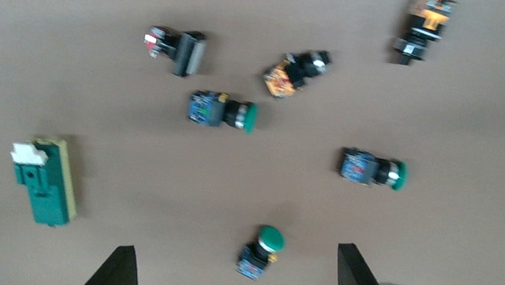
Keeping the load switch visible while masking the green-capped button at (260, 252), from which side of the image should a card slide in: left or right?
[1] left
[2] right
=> 2
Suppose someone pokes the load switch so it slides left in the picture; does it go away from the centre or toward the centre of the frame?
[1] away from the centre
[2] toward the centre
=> 1
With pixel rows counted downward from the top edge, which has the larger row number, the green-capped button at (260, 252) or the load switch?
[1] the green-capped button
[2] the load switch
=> 1
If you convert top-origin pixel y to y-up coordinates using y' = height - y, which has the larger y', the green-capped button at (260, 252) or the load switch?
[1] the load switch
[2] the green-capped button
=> 1
